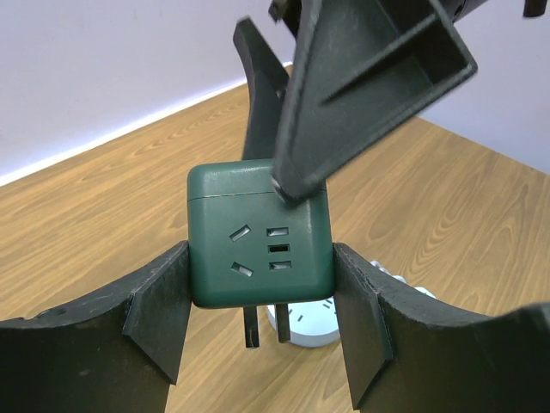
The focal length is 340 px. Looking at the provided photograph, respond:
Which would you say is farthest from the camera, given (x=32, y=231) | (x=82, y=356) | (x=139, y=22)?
(x=139, y=22)

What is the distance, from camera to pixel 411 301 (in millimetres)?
81

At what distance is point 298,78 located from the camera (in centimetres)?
11.3

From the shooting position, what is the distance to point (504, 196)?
1.811ft

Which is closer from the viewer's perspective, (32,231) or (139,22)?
(32,231)

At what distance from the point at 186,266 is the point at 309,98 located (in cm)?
7.8

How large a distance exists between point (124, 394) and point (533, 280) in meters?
0.521

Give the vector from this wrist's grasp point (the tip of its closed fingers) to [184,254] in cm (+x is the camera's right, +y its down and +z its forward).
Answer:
(-3.0, 0.0, -2.0)

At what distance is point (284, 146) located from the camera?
111 mm

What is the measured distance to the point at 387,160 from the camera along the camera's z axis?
0.597 metres

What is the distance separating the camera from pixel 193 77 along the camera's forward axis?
2.212ft

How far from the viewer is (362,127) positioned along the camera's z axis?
0.388ft

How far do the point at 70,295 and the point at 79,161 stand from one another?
252 mm

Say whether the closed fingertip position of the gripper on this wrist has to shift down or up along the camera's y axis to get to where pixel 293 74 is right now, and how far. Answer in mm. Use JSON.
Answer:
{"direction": "up", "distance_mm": 63}

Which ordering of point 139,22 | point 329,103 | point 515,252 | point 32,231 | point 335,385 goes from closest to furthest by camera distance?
point 329,103
point 335,385
point 32,231
point 515,252
point 139,22

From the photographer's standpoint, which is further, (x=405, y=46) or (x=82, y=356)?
(x=405, y=46)

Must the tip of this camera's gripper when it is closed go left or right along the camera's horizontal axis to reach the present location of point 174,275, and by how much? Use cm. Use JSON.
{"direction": "left", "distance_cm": 3.0}

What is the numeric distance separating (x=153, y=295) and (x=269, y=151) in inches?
4.46

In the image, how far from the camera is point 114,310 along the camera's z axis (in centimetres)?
7.6

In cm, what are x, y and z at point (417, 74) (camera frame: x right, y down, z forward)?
(5.3, -5.1, 12.5)

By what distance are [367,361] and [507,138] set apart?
2.363 ft

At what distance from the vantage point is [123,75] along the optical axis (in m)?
0.562

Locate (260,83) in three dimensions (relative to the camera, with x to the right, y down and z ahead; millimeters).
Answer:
(-10, -74, 195)

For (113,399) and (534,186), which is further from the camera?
(534,186)

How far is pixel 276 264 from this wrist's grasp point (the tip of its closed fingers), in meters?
0.026

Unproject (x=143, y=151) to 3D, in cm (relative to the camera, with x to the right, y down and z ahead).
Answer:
(-22.7, -10.0, 56.6)

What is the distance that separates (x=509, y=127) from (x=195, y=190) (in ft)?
2.332
